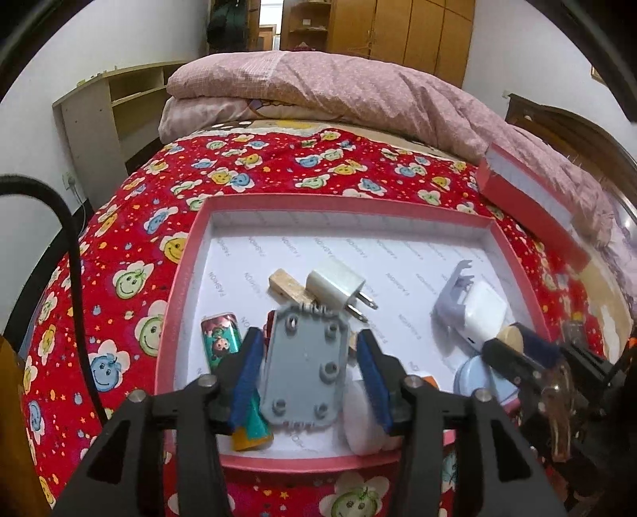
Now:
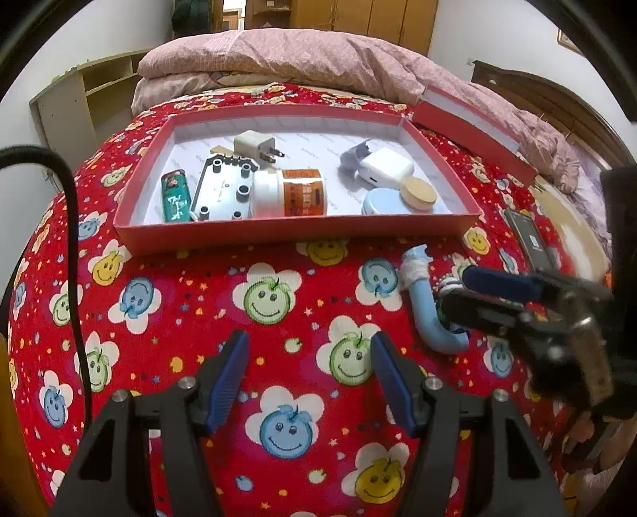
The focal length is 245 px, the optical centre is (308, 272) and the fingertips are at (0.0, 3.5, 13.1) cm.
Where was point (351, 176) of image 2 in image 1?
[445, 328]
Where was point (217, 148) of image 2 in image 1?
[281, 275]
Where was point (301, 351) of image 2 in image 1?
out of view
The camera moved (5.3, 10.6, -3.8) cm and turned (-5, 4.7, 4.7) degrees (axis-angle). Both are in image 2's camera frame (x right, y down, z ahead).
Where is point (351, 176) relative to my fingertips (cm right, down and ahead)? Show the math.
Match in image 1: (445, 328)
Lens distortion: too large to triangulate
Estimated depth ≈ 20.8 cm
Right of the camera ≈ 3.9 cm
Down from the camera ≈ -8.7 cm
From the fingertips = (right, down, depth) - fingertips = (3.9, -8.7, 20.8) - (0.0, 3.5, 13.1) = (3.9, -12.2, 7.7) cm
Would closing now pinch that exact spot? no
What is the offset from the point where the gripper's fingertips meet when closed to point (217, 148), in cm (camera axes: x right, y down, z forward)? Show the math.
Match in image 1: (281, 275)
Lens distortion: too large to triangulate
Estimated depth ≈ 19.7 cm
Right of the camera ≈ -8.6 cm
Down from the camera ≈ -11.7 cm
From the fingertips = (right, down, depth) - fingertips = (-8.6, -11.7, 19.7) - (0.0, 3.5, 13.1) = (-8.6, -15.2, 6.6) cm
Would closing now pinch that exact spot? no
